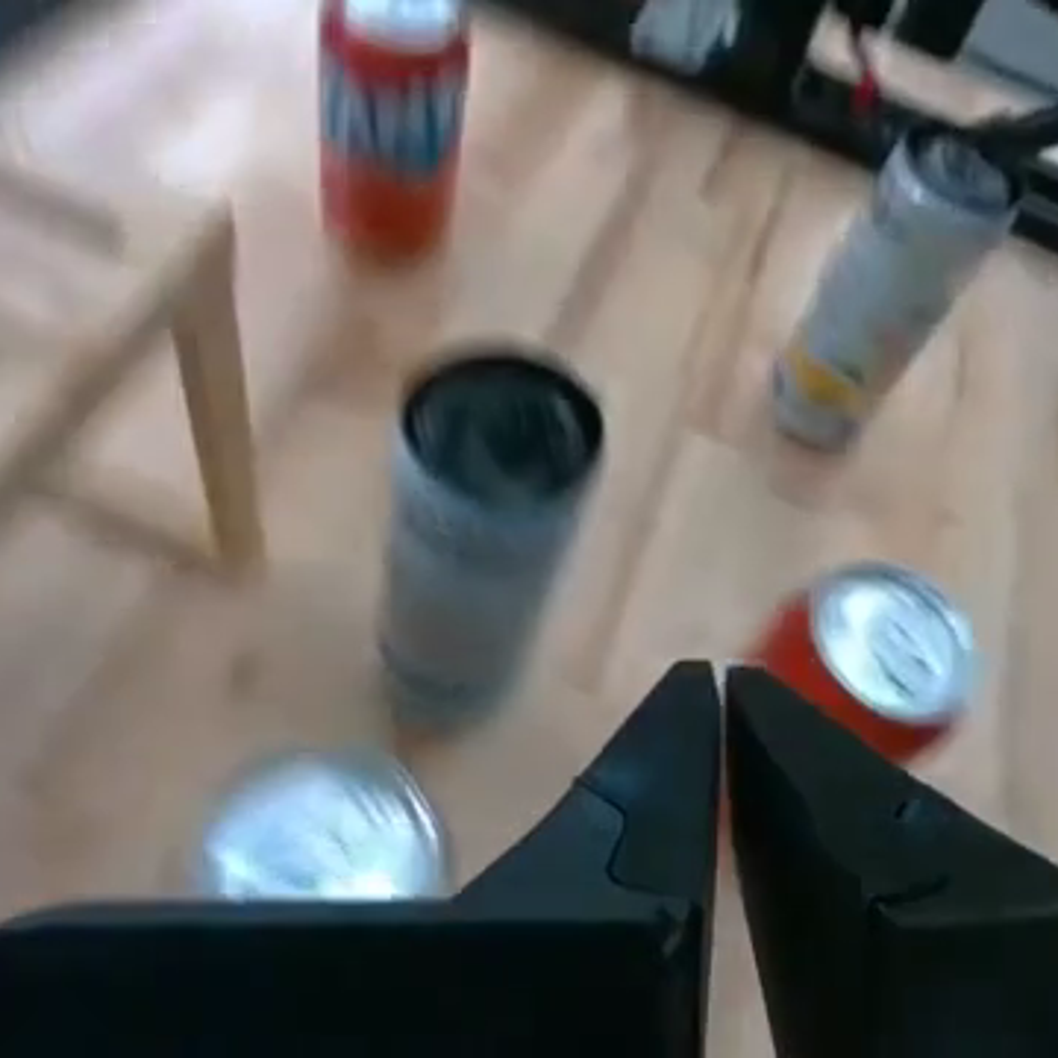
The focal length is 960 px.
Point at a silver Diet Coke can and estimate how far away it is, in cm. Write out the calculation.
Location: (498, 421)
Endpoints: (391, 529), (567, 545)
Span in pixels = √((567 - 391)² + (545 - 529)²) = 177 px
Real span ≈ 4.8 cm
Distance from the camera = focal length × real span / span in pixels = 960 × 4.8 / 177 = 26.0 cm
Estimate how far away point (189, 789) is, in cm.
32.8
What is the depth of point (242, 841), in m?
0.212
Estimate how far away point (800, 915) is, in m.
0.075
